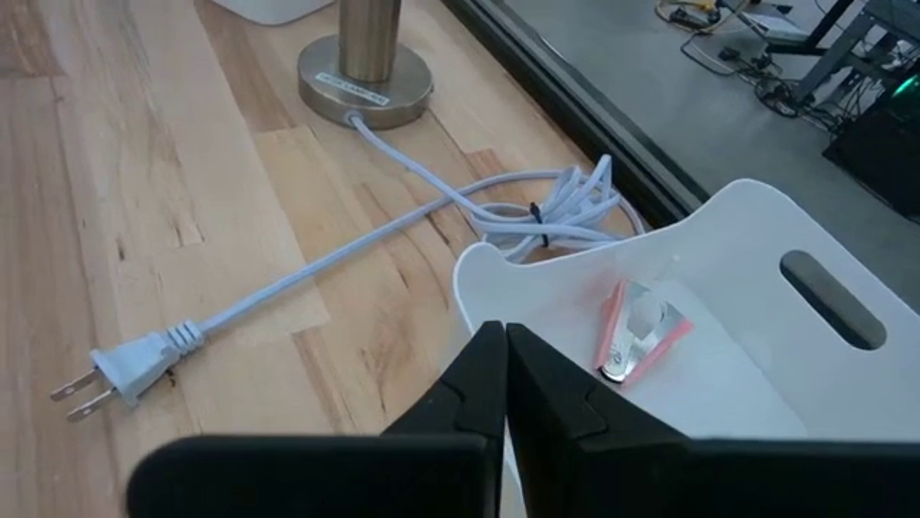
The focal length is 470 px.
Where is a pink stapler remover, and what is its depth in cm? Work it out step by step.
Pixel: (647, 324)
Opposite edges: (603, 305), (656, 358)
Size in pixels = √((656 - 603)² + (358 - 305)²) = 75 px
Real size ≈ 3.8 cm
Depth = focal length · real size / size in pixels = 470 · 3.8 / 75 = 23.8 cm
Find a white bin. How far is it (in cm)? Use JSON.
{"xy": [762, 379], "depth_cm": 26.3}
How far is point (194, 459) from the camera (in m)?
0.034
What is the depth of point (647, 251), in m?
0.251
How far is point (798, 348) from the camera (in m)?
0.247
